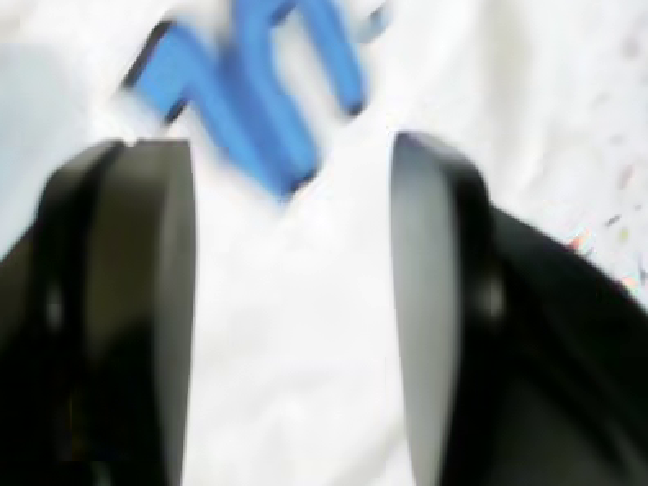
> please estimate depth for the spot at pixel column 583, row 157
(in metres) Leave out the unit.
0.42
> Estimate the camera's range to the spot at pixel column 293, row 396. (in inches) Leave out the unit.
12
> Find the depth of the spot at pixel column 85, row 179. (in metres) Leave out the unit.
0.09
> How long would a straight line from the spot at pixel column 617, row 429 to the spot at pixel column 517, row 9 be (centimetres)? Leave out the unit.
30
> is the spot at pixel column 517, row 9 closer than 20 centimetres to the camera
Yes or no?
no
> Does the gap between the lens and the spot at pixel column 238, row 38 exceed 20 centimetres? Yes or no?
yes
